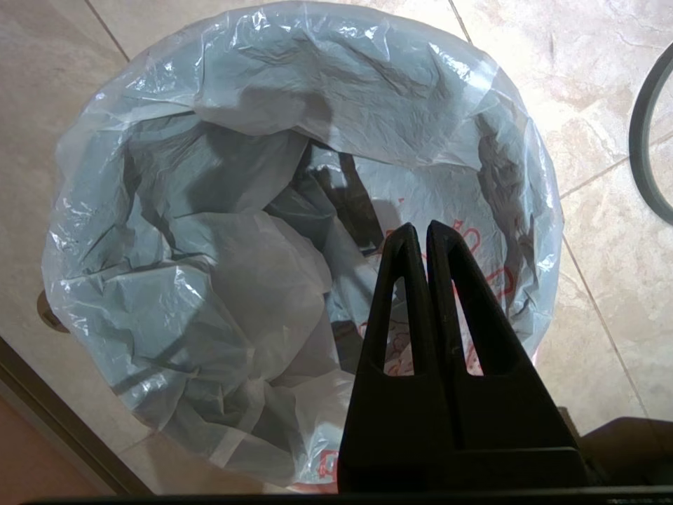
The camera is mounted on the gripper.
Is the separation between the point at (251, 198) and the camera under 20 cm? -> Nope.
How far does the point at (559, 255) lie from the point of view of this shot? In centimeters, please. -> 21.8 cm.
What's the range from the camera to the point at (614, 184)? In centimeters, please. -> 48.7 cm.
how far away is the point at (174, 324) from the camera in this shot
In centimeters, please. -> 28.0 cm.
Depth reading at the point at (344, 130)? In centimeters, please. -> 27.9 cm.
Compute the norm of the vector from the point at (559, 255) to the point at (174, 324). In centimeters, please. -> 22.0 cm.
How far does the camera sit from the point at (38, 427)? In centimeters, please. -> 53.8 cm.
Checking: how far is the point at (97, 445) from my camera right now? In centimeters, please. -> 58.9 cm.
